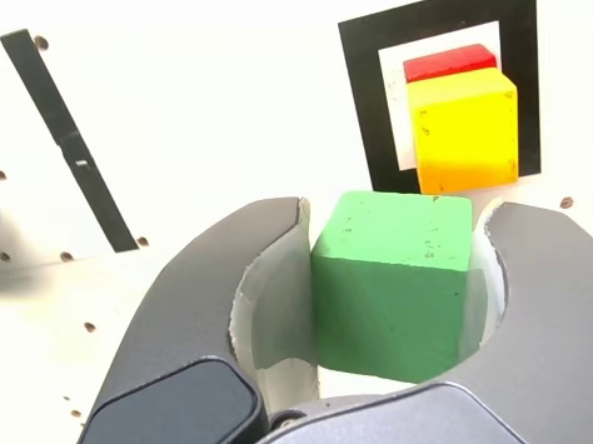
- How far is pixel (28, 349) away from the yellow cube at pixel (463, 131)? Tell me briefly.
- Estimated: 15.6 inches.
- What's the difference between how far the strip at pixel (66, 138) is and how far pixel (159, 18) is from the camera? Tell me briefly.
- The strip at pixel (66, 138) sits 1.7 inches further back.
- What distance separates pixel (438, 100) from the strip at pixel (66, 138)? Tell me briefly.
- Just about 9.2 inches.
